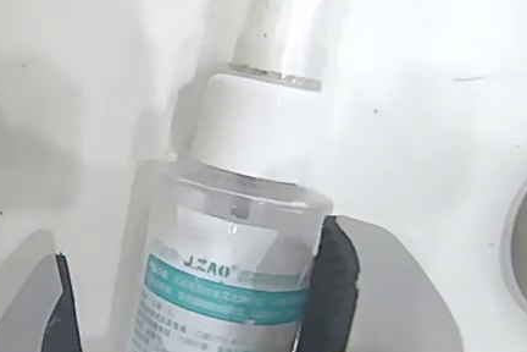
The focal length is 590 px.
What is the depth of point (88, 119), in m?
0.148
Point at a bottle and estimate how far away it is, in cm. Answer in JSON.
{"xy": [236, 218], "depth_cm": 11.0}
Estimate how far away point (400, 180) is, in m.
0.147
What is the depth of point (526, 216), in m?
0.144
